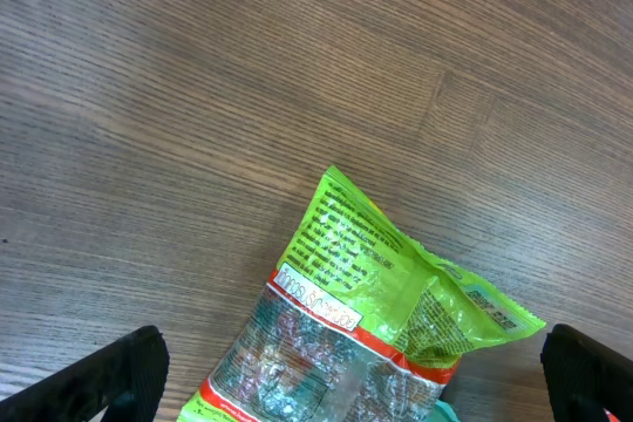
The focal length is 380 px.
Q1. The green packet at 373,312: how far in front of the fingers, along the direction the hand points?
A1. Approximately 7.8 centimetres.

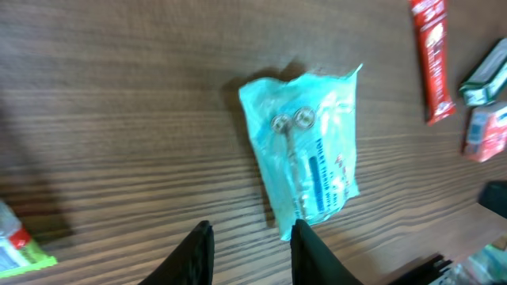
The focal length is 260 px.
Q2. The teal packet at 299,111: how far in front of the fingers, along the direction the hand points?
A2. Approximately 8.6 centimetres.

